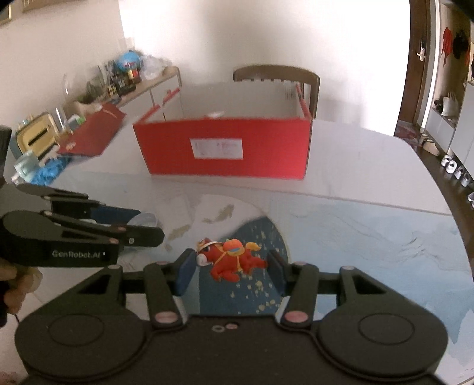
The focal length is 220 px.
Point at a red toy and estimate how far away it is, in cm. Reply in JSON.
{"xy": [231, 260], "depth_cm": 13.6}
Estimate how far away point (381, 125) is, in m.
0.996
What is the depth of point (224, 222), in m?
0.298
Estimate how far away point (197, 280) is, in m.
0.237
